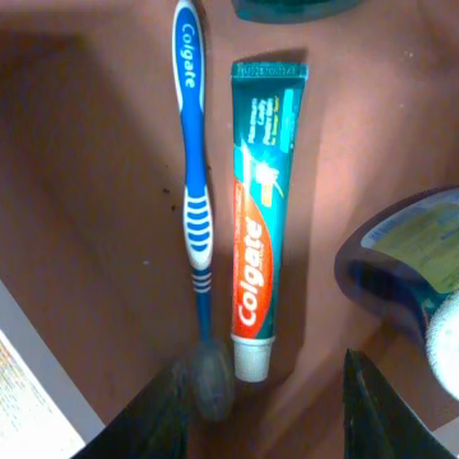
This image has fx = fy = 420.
The lateral shift required before the jaws line up with the green toothpaste tube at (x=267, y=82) is 0.7 cm right.
In the gripper's forward direction, the gap from the tips to the green toothpaste tube measures 12.3 cm.
